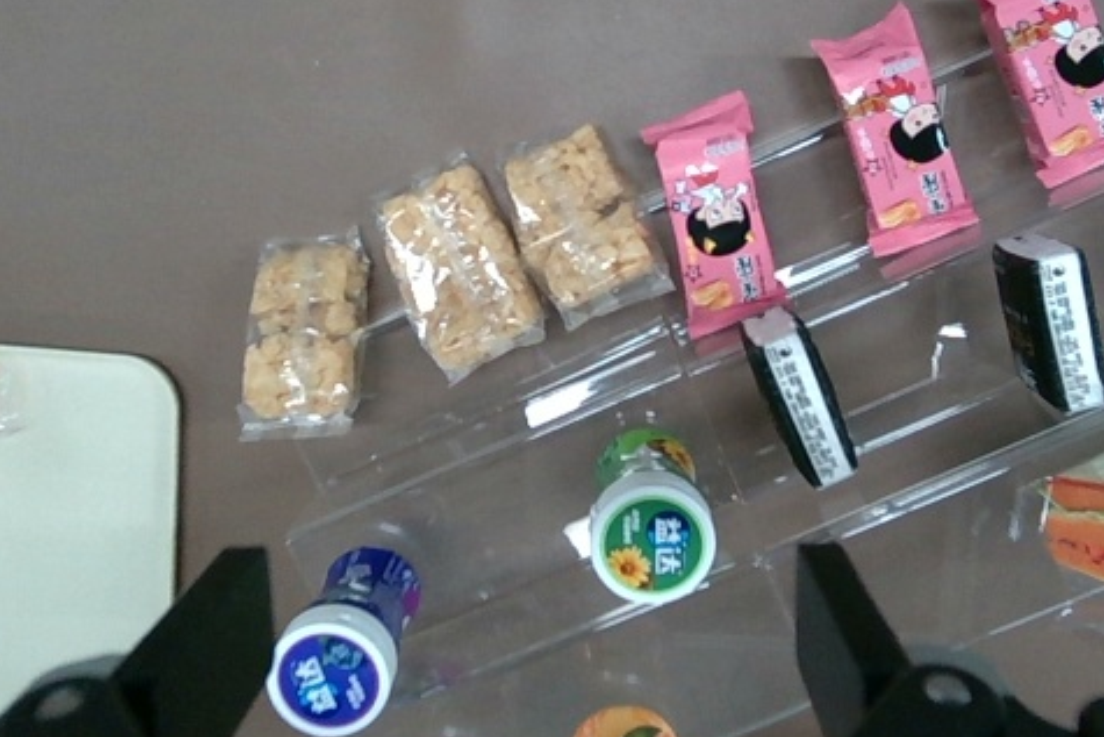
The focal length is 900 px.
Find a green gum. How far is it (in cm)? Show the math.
Location: (649, 528)
Edge pixels: (589, 517), (712, 517)
Apparent span = 712 − 589 = 123 px
True span ≈ 5.4 cm
Distance = focal length × true span / apparent span = 900 × 5.4 / 123 = 39.5 cm
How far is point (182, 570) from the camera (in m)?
0.569
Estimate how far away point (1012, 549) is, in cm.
55.0
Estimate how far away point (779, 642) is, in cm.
56.1
